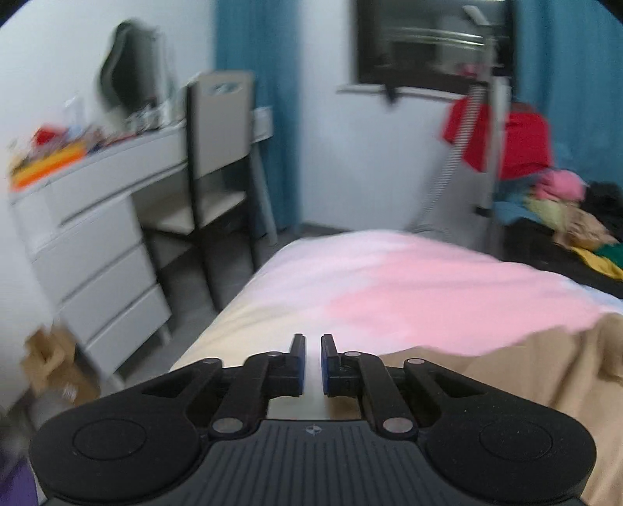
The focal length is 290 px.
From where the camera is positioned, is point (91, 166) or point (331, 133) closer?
point (91, 166)

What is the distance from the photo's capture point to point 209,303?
4.130 ft

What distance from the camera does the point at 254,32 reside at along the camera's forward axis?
108.7 centimetres

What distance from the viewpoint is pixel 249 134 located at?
3.408 feet

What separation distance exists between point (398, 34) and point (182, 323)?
5.676 feet

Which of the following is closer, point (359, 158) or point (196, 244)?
point (196, 244)

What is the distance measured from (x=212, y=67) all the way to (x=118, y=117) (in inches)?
27.75

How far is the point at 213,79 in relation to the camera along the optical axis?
2.413 feet

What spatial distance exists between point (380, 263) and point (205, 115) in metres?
0.80

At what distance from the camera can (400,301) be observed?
25.4cm

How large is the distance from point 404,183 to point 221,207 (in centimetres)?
86.5

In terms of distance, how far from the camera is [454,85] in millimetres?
1014

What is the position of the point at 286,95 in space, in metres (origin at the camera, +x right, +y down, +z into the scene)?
(-0.143, -0.895, 1.297)

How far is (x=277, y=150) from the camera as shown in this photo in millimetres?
1468

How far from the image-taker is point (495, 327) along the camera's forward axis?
8.76 inches

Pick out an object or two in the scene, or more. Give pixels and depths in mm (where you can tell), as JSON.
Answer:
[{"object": "grey dresser", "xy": [97, 241], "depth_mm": 659}, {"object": "tan shirt", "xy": [525, 369]}]

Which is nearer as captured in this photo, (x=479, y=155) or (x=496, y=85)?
(x=496, y=85)

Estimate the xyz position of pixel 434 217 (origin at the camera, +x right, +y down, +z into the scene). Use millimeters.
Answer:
(586, -254, 1324)
